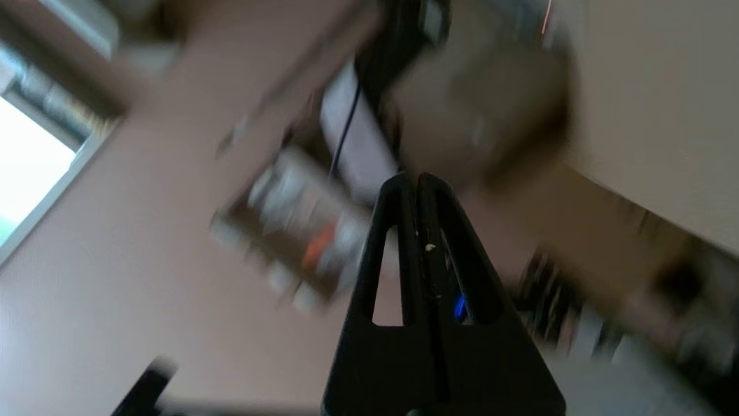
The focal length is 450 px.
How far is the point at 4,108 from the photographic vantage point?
4.603 ft

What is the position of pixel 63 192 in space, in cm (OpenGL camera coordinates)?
(-99.2, 5.1, -146.0)

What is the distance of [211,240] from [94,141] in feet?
1.566

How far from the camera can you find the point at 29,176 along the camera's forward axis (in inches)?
57.31

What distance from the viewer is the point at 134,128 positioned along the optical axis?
1.434 meters

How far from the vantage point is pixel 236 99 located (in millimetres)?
1414

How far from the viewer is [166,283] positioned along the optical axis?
154.7 cm

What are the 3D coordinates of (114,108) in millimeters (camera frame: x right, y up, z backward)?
(-804, 314, -1417)

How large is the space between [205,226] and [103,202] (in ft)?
1.105

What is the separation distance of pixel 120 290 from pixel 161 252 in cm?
20.4

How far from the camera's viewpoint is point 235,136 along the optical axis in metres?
1.440

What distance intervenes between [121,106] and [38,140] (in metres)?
0.292

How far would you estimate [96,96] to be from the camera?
1400 mm

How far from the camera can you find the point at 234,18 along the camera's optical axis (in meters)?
1.352

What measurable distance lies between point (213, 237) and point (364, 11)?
34.31 inches

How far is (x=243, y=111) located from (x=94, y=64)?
473mm

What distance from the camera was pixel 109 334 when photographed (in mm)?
1581

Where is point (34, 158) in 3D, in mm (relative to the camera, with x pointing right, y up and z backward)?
(-1074, 158, -1444)
